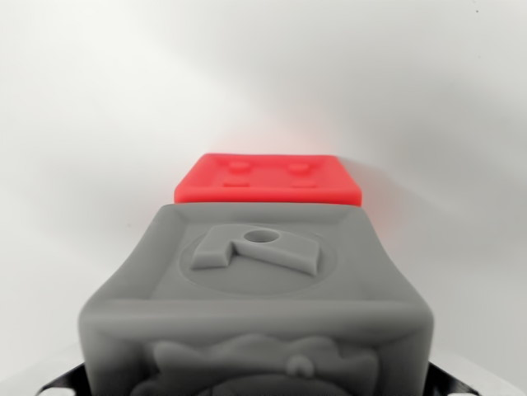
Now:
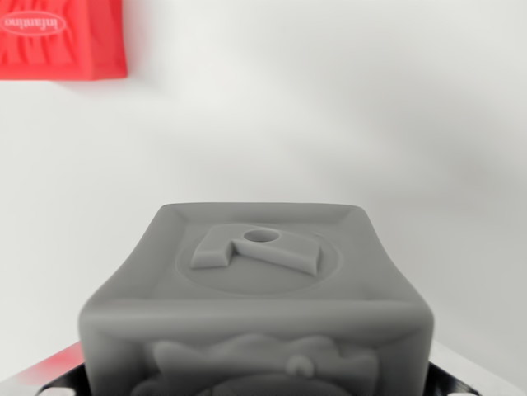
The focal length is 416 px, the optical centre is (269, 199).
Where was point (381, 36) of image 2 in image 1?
out of view
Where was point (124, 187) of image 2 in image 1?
out of view
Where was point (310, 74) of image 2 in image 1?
out of view
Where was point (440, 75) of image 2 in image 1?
out of view
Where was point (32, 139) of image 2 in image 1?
hidden
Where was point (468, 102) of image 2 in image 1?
out of view
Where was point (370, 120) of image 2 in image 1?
out of view
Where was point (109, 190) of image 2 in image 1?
out of view
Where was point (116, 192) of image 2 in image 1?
out of view
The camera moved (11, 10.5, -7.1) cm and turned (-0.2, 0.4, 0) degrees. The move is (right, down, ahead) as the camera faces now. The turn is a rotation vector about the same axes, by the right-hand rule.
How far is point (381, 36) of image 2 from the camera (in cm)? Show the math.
In image 1: out of view, so can't triangulate
Estimated depth: about 24.5 cm
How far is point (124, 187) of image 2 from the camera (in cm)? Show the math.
In image 1: out of view, so can't triangulate
Estimated depth: about 27.1 cm
